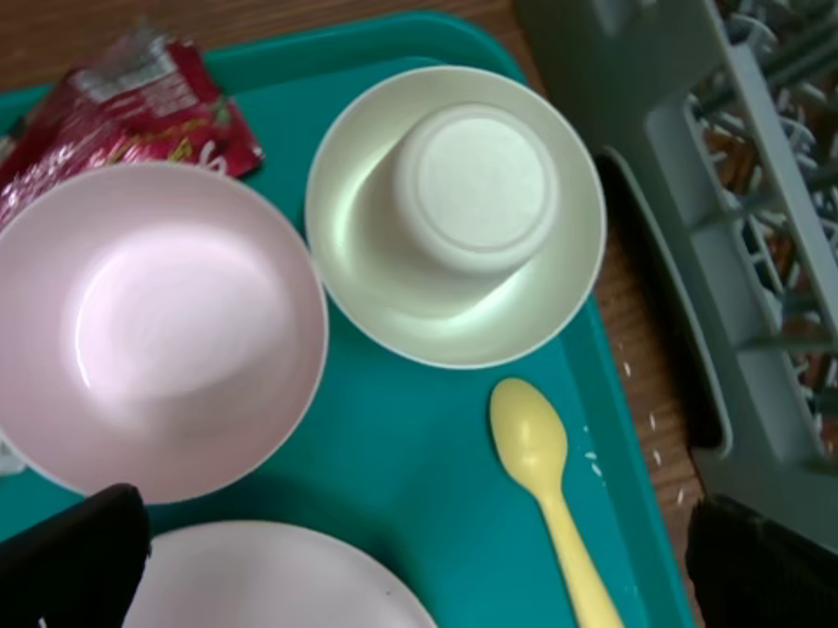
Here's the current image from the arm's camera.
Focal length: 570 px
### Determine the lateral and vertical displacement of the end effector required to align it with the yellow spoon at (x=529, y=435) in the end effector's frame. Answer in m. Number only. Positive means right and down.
(+0.050, +0.091)

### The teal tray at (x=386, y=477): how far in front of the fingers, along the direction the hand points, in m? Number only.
0.126

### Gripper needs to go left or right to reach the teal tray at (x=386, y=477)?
left

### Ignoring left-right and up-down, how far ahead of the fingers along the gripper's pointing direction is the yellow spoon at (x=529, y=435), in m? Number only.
0.138

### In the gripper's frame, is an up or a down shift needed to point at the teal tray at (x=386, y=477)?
down

